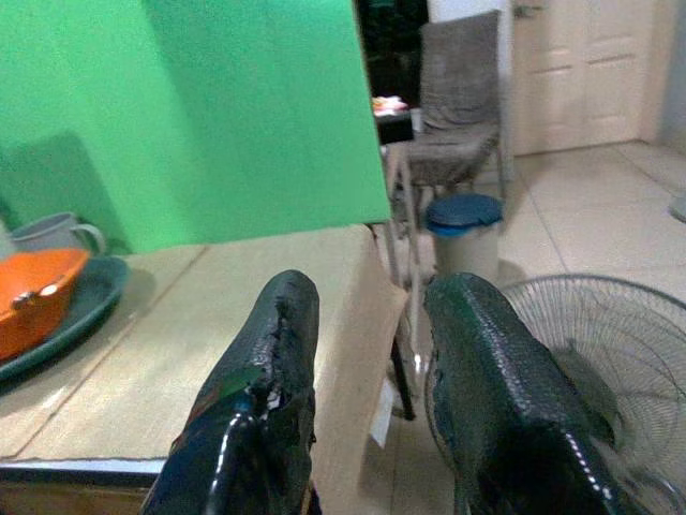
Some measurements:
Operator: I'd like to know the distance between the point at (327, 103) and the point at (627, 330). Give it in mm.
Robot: Looks like 545 millimetres.
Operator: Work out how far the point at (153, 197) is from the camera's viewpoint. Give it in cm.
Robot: Estimated at 62.9 centimetres.
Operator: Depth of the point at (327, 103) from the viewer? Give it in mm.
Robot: Close to 518 millimetres.
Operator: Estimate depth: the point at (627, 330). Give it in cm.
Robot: The camera is 64.4 centimetres from the point at (627, 330).
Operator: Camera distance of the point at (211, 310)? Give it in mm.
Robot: I'd say 474 millimetres.
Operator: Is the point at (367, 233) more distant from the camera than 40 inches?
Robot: No
